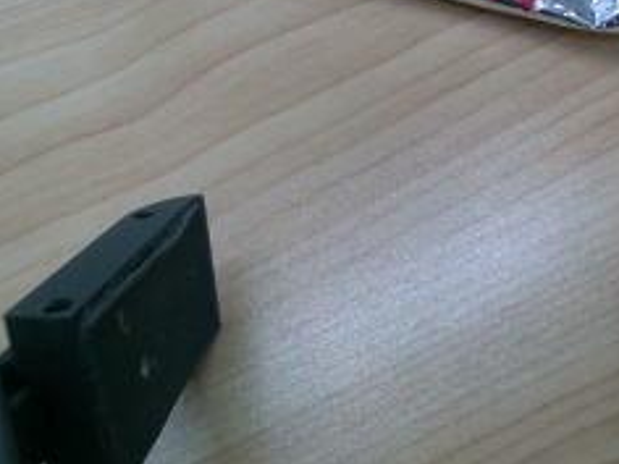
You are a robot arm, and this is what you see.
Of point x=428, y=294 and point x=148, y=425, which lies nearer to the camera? Point x=148, y=425.
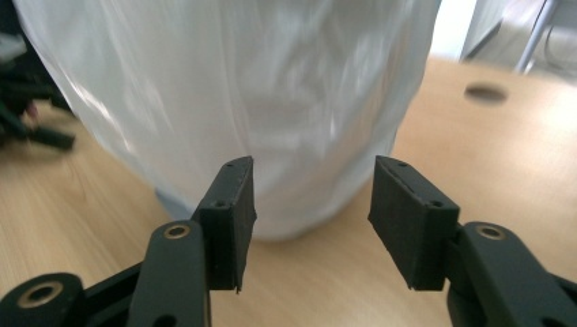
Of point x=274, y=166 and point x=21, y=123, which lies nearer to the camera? Point x=274, y=166.
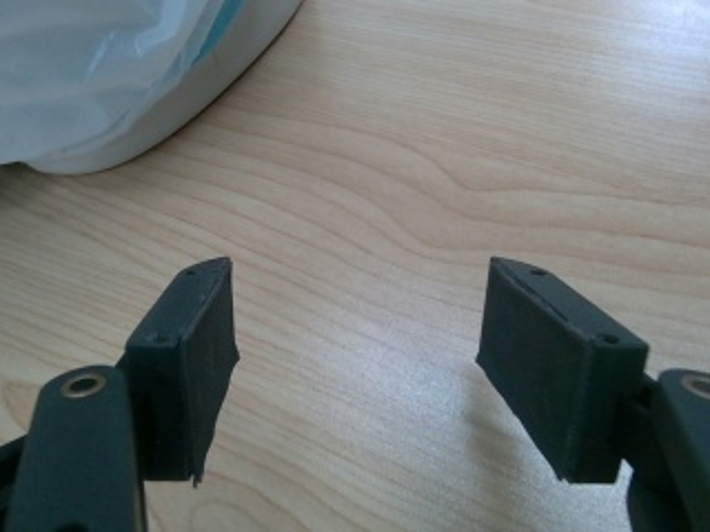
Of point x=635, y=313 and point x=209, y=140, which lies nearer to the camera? Point x=635, y=313.
